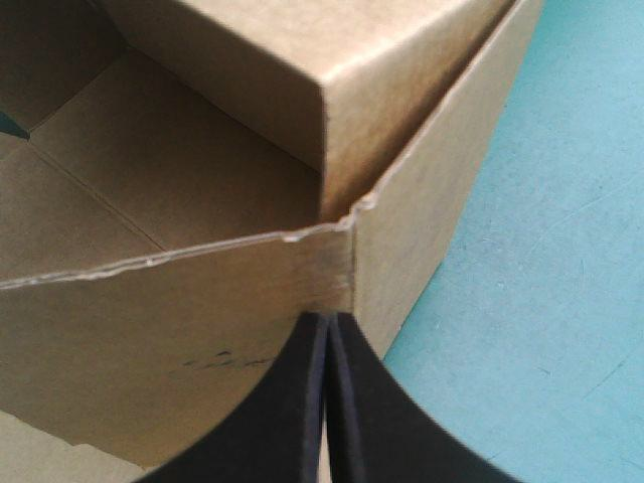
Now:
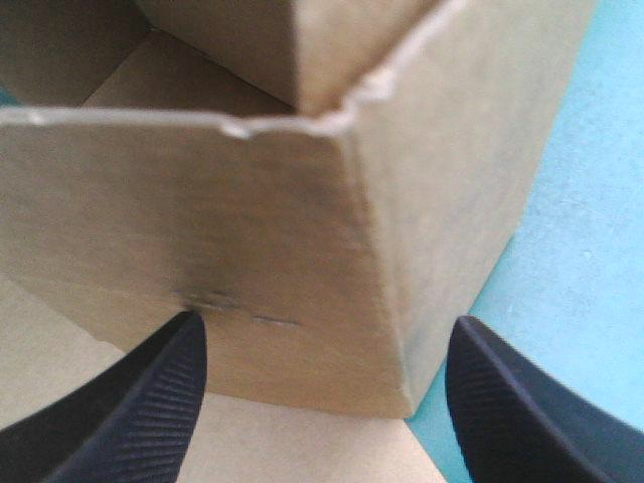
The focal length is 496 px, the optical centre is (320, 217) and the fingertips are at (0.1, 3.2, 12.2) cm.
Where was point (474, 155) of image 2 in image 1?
[415, 220]
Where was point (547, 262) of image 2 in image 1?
[469, 289]
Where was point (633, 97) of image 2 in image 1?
[546, 158]
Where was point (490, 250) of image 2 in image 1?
[422, 277]
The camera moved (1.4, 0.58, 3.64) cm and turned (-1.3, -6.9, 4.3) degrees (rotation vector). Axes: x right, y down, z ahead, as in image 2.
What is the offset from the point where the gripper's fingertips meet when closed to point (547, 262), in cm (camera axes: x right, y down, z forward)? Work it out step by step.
Match in image 1: (469, 289)
Lens distortion: small
Without the rotation = (469, 289) rotated by (1.3, 6.9, -4.3) degrees = (541, 266)
Shift in x = 541 - 547 = -6 px, too small to triangulate
Estimated depth ≈ 22.8 cm
Right of the camera = (x - centre x) · depth / focal length = (547 - 320) · 22.8 / 496 = 10.4 cm
Down from the camera = (y - centre y) · depth / focal length = (262 - 217) · 22.8 / 496 = 2.1 cm
From the fingertips = (right, down, depth) - fingertips = (10.4, 2.1, 22.8) - (0.1, 3.2, 12.2) = (10.3, -1.1, 10.6) cm
Between the fingers? no
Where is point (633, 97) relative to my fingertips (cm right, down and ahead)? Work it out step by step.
Match in image 1: (546, 158)
Lens distortion: small
Without the rotation = (546, 158) rotated by (1.3, 6.9, -4.3) degrees = (618, 122)
Shift in y = 122 - 97 = 25 px
Pixels from centre = 122 - 217 = -95 px
Depth = (focal length · move down - pixels from centre · move ahead) / shift = (496 · 0.58 - (-95) · 3.64) / 25 = (287.68 - (-345.8)) / 25 = 633.48 / 25 = 25.3 cm
Right of the camera ≈ 15.7 cm
Down from the camera ≈ -6.1 cm
From the fingertips = (right, down, depth) - fingertips = (15.7, -6.1, 25.3) - (0.1, 3.2, 12.2) = (15.6, -9.3, 13.1) cm
Between the fingers? no
